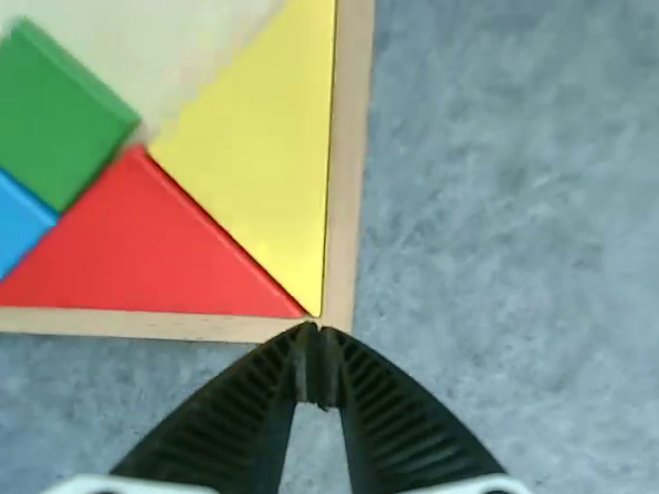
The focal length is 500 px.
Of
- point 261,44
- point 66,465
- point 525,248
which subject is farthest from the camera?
point 66,465

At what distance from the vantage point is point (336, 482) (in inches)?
7.26

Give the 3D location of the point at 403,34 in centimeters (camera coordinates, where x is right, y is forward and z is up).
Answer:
(2.0, 13.4, 5.7)

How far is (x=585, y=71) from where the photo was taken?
13.4cm

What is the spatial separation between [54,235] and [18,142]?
0.088 ft

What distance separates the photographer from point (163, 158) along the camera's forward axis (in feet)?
0.456

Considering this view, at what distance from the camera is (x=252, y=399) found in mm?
96

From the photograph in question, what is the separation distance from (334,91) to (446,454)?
96mm

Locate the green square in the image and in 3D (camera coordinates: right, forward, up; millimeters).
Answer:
(45,111), at (-74, 134, 36)

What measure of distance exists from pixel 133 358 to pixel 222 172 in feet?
0.244

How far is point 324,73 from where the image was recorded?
0.133 m

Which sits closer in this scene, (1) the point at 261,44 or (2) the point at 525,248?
(1) the point at 261,44

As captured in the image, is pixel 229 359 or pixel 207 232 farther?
pixel 229 359

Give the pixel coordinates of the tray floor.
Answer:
(173, 33)

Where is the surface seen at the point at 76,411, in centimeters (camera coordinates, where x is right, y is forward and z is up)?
(-8.7, 17.6, -5.7)

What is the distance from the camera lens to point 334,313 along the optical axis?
157 millimetres

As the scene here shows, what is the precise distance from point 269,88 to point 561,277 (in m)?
0.106

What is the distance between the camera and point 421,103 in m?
0.139

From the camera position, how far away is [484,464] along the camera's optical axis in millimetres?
82
